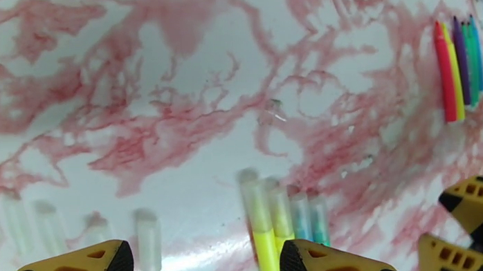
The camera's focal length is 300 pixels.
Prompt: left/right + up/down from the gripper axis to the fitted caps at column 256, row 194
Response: Right 3.0 cm, then down 5.1 cm.

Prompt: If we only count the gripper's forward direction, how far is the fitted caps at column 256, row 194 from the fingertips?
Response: 8.3 cm.

